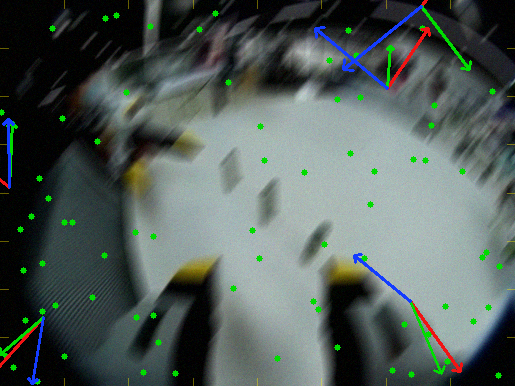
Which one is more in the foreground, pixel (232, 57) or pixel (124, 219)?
Pixel (124, 219)

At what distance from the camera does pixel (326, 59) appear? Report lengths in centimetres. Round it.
357 cm

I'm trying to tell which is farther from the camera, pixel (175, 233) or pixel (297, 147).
Pixel (297, 147)

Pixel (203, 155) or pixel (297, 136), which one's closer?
Pixel (203, 155)

